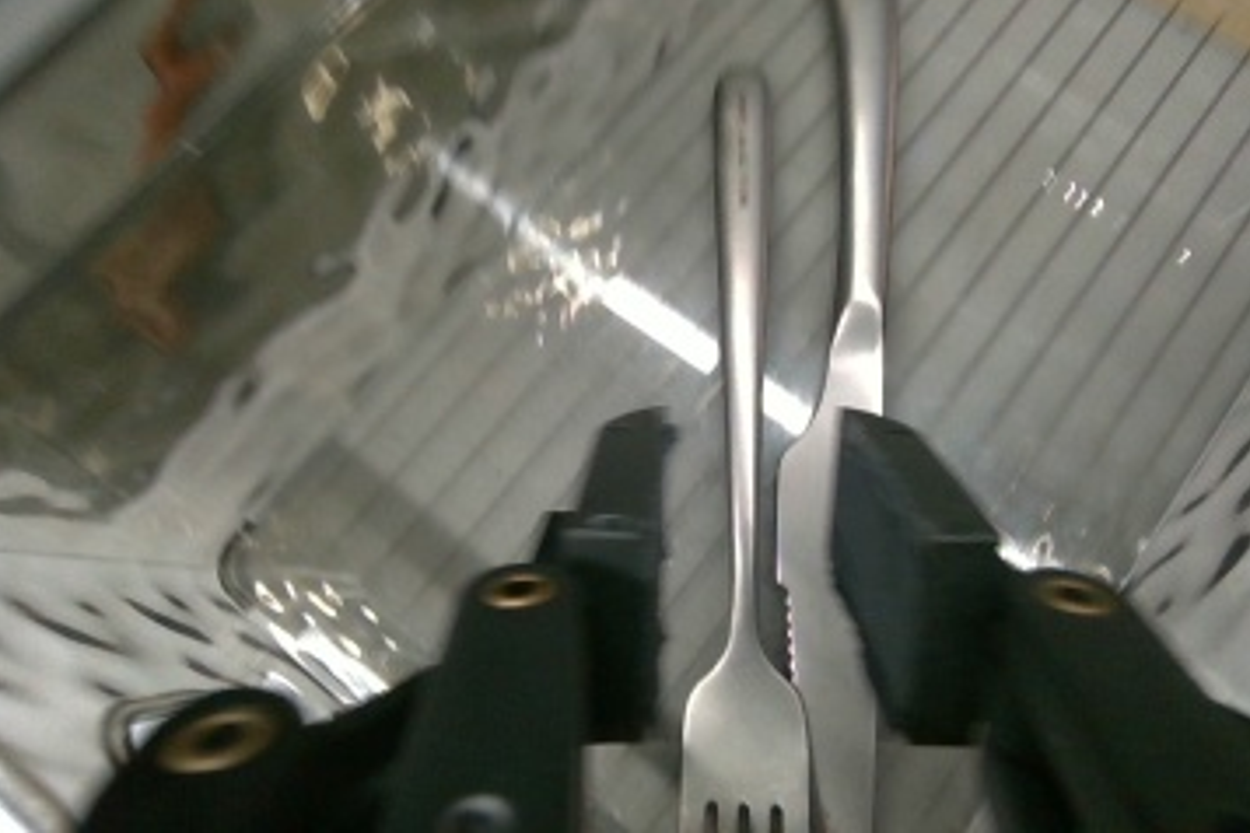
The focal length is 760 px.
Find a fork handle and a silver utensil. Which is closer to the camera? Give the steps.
Fork handle: at (740, 89), depth ≈ 17.7 cm
Silver utensil: at (744, 743), depth ≈ 14.4 cm
Compare the depths: 14.4 < 17.7
Answer: silver utensil
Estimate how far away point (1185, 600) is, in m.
0.131
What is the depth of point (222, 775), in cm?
5.4
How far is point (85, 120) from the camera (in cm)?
10.4
